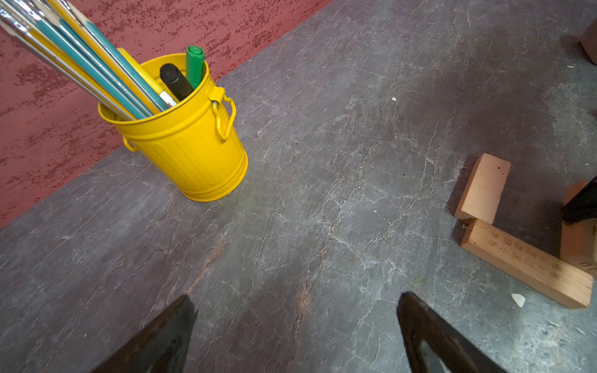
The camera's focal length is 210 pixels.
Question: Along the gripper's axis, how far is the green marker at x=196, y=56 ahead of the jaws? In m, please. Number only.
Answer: 0.141

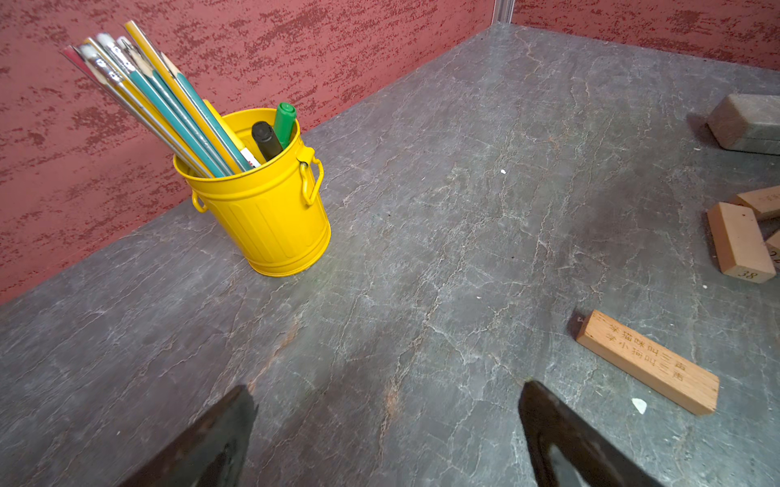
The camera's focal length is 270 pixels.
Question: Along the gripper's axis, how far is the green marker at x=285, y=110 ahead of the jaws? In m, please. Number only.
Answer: 0.168

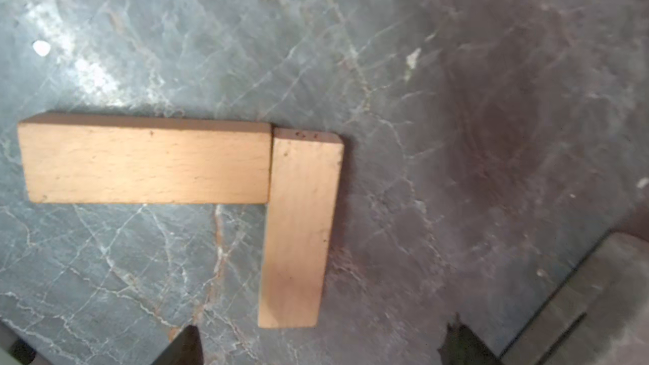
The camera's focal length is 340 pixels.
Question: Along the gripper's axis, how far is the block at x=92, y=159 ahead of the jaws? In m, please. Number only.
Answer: 0.032

